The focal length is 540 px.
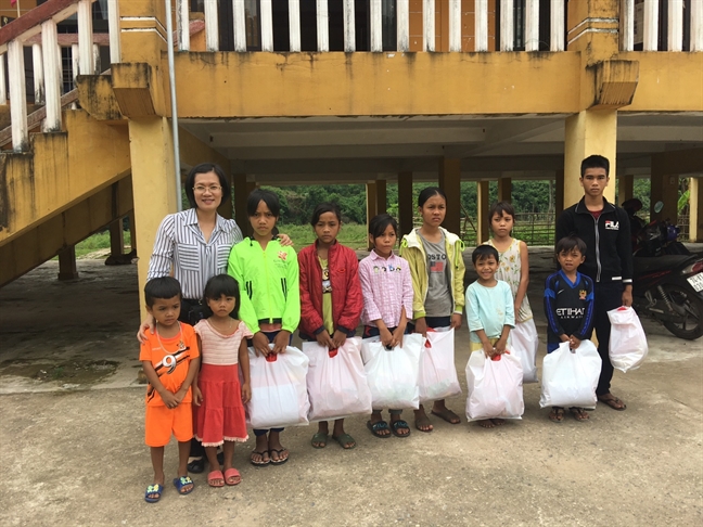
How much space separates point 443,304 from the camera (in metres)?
3.13

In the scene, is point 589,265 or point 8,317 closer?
point 589,265

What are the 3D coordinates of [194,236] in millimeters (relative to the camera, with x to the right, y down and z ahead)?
(-766, -130, 2664)

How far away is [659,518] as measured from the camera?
224 cm

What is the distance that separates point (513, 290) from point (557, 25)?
2332 millimetres

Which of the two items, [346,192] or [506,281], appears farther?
[346,192]

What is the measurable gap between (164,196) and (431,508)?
2778 mm

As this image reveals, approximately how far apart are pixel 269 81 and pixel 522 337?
98.7 inches

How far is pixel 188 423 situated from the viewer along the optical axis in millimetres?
2494

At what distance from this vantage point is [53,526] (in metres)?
2.27

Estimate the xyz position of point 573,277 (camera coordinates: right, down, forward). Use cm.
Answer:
(132, 8, 324)

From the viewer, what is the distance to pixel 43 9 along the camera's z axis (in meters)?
3.92

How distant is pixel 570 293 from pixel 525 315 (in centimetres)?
29

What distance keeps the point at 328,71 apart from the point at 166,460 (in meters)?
2.81

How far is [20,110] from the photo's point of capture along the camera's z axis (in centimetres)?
395

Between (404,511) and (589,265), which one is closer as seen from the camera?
(404,511)

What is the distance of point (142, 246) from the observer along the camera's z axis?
3963 millimetres

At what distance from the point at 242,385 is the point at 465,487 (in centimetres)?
115

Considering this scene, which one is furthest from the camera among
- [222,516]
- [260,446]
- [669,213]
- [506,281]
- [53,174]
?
[669,213]

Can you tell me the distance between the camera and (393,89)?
4051mm

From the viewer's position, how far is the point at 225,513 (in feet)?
7.61

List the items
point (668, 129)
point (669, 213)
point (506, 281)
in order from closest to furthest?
point (506, 281) < point (668, 129) < point (669, 213)

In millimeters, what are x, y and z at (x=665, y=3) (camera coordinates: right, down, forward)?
(3764, -3114, 6531)
